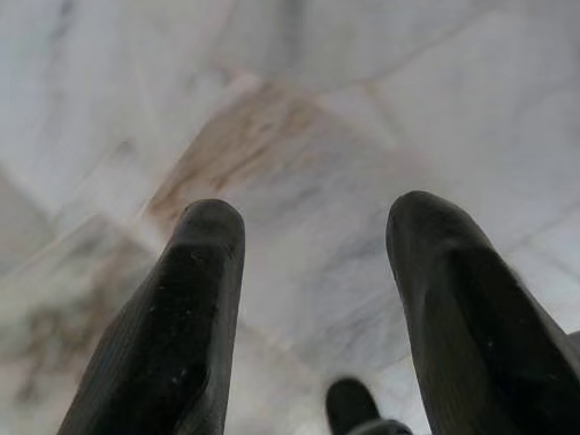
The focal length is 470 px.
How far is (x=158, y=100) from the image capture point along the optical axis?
0.74m

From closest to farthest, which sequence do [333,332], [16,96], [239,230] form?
[239,230]
[333,332]
[16,96]

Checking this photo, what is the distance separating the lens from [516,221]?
692mm

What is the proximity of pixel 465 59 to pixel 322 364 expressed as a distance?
0.56 meters

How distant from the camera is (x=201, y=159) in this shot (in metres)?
0.71

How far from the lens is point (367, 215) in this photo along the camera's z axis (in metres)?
0.69

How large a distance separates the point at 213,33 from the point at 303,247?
0.39m

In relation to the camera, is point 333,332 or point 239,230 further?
point 333,332

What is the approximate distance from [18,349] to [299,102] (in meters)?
0.56

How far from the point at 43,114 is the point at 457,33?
72.5 centimetres

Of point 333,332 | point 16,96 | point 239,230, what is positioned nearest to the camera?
point 239,230

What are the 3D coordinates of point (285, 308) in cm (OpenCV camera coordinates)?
(-0.6, 13.2, 67.8)

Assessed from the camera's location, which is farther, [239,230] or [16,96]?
[16,96]

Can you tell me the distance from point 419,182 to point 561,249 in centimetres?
22.7

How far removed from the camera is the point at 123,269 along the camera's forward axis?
69.3cm

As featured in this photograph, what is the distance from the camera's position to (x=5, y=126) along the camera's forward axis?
0.78 metres

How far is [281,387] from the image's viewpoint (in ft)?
2.19

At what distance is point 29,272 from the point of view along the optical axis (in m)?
0.70

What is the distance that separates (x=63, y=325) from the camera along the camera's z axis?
68.7cm

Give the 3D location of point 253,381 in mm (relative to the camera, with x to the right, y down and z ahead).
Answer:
(-52, 232, 669)

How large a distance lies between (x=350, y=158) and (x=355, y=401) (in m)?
0.34

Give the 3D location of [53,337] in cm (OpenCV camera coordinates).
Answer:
(-34.8, 17.7, 68.5)
